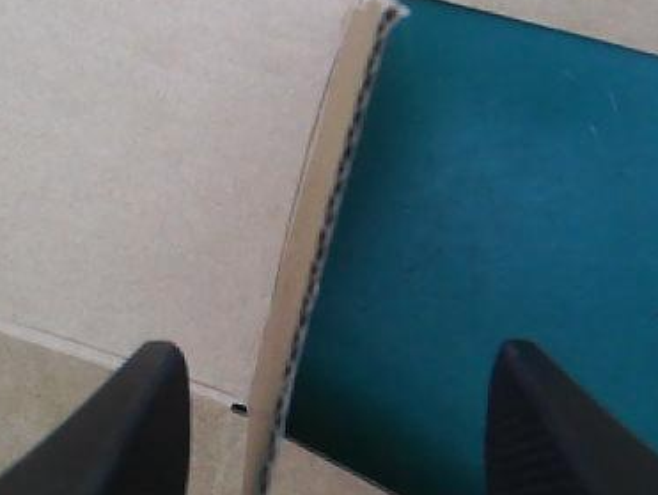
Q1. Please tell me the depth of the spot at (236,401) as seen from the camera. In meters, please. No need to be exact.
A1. 0.23 m.

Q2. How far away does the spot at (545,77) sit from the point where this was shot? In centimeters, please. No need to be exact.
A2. 18 cm.

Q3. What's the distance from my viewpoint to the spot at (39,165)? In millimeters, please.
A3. 212 mm.

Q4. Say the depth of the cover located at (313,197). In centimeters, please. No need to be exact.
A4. 20 cm.

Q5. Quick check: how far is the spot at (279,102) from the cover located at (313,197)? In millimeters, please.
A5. 23 mm.

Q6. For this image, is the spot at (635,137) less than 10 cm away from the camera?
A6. No.

